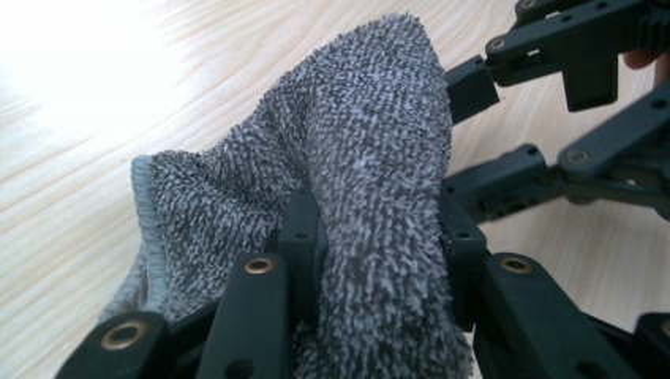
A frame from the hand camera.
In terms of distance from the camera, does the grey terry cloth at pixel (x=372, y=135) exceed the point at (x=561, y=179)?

No.

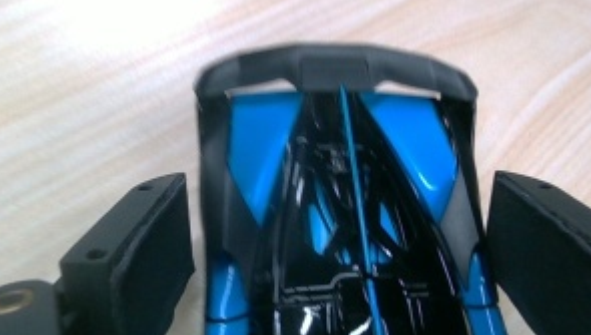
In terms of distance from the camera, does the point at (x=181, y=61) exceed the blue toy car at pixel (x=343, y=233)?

Yes.

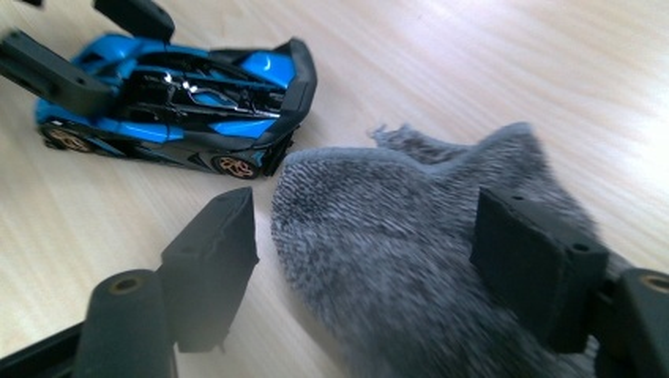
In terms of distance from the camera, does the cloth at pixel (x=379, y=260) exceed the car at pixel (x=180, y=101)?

No.

